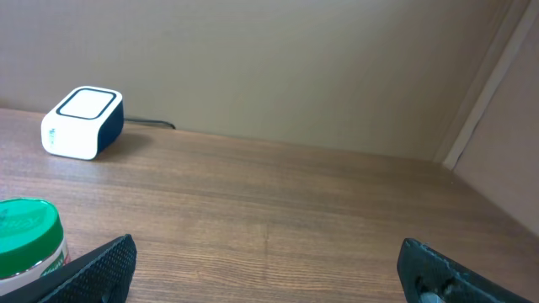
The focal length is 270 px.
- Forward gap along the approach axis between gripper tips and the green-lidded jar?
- 80 mm
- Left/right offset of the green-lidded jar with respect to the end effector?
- left by 175 mm
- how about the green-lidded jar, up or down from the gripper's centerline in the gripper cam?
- down
